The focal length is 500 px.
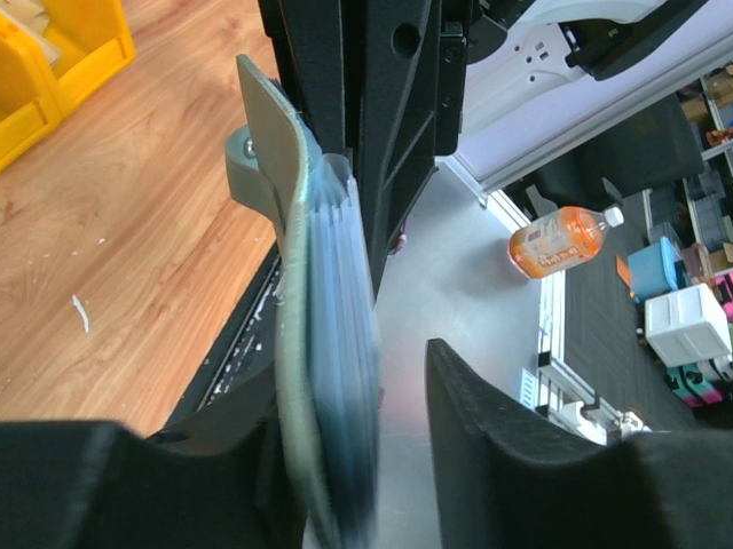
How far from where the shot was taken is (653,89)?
755 millimetres

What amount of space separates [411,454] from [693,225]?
4.948m

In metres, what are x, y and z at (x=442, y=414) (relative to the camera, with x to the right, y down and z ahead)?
(0.017, 0.031, 0.108)

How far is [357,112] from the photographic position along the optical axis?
0.489ft

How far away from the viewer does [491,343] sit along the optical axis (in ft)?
2.666

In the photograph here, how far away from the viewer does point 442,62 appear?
0.175m

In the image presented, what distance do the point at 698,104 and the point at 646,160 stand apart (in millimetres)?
3543

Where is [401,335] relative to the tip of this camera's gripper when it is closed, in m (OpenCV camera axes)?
(0.045, 0.063, 0.523)

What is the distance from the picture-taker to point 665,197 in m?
4.886

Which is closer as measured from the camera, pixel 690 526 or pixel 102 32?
pixel 690 526

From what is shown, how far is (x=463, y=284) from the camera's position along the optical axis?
32.23 inches

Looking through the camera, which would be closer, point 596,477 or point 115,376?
point 596,477

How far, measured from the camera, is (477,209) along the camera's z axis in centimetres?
93.8

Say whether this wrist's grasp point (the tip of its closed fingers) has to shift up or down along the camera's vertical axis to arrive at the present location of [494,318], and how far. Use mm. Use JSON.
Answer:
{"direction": "down", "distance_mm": 56}

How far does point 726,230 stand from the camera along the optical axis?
14.232 ft

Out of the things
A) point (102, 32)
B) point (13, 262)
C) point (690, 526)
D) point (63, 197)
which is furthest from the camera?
point (102, 32)

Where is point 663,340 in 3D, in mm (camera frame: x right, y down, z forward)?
(2222, 492, 3619)

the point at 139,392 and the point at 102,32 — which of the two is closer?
the point at 139,392

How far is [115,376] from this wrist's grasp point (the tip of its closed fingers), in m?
0.351

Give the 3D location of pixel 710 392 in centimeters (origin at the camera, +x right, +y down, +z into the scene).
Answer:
(268.0, 92.3, 374.4)

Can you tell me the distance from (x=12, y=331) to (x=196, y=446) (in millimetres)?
403

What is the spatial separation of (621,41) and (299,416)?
1.590ft

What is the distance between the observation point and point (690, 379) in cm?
378.2

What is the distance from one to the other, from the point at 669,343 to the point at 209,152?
3.969m

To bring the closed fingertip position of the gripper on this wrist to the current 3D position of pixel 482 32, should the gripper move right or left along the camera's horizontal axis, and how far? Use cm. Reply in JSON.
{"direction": "right", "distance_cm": 6.0}

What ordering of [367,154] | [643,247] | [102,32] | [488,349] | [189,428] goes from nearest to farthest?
[189,428], [367,154], [102,32], [488,349], [643,247]

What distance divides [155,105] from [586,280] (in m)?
3.425
